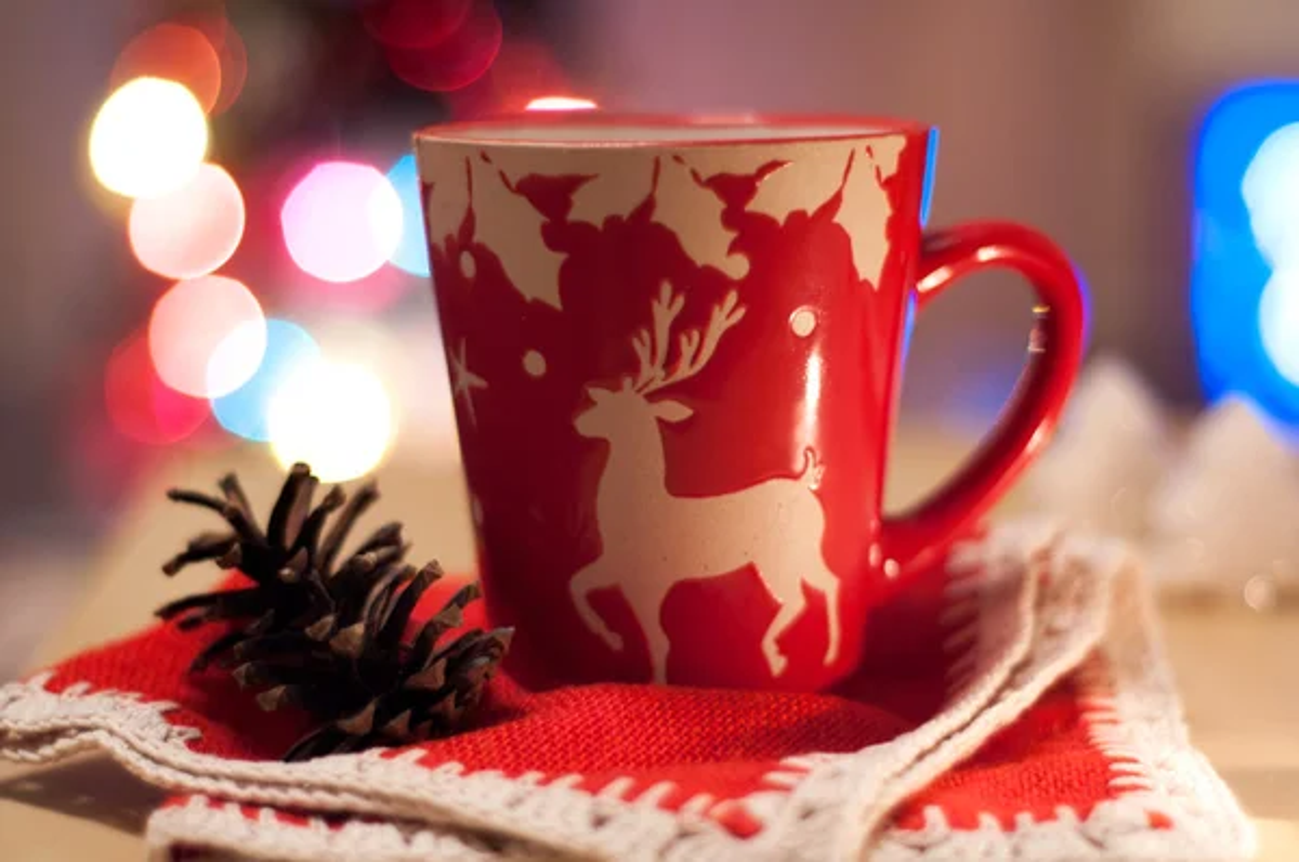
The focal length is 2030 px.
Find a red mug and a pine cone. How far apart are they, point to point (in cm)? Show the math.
Red mug: pixel (702, 380), depth ≈ 33.6 cm
Pine cone: pixel (332, 620), depth ≈ 32.3 cm
Gap across the image ≈ 7.1 cm
Depth gap = 33.6 - 32.3 = 1.3 cm
Total distance = sqrt(gap across the image^2 + depth gap^2) = sqrt(7.1^2 + 1.3^2) = 7.2 cm
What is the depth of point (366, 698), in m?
0.333
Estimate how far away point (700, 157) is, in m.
0.325
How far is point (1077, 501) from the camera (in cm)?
47.3
